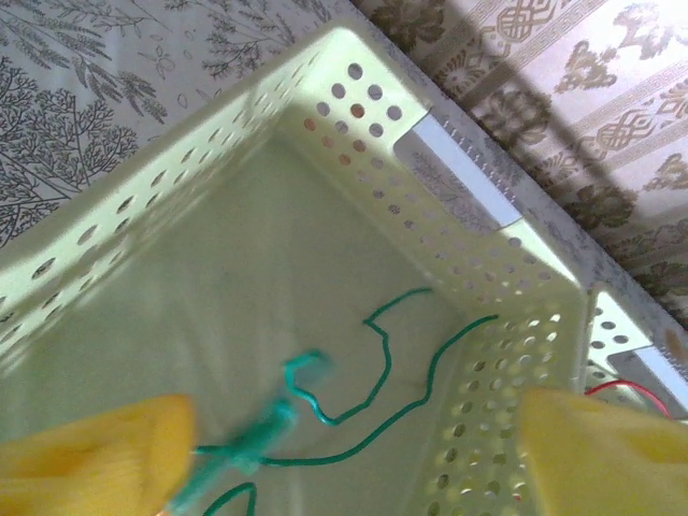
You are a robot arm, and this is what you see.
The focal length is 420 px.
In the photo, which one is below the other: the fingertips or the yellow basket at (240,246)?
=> In the photo, the fingertips are below the yellow basket at (240,246).
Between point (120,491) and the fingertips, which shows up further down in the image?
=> In the image, point (120,491) appears further down.
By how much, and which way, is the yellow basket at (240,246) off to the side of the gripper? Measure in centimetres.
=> The left-right offset of the yellow basket at (240,246) with respect to the end effector is 5.9 cm to the left.
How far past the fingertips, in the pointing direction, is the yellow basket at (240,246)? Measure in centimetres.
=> The approach depth from the fingertips to the yellow basket at (240,246) is about 13.3 cm.
